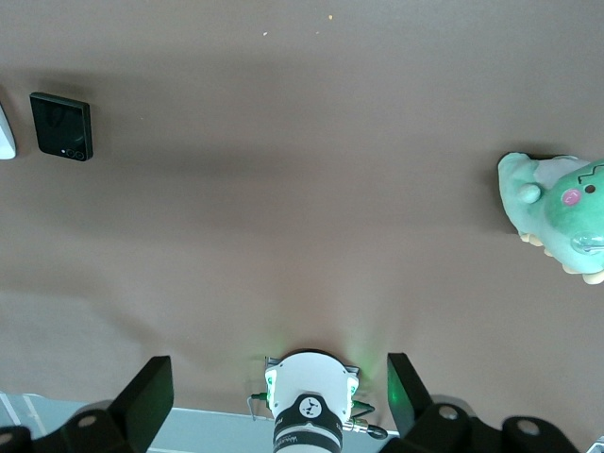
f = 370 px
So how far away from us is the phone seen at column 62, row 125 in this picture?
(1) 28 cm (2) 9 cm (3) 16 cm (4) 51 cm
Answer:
4
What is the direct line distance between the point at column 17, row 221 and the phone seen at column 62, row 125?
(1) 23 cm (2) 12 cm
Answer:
1
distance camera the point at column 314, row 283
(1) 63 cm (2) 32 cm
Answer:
1
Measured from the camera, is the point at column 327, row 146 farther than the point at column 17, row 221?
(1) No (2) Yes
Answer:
1
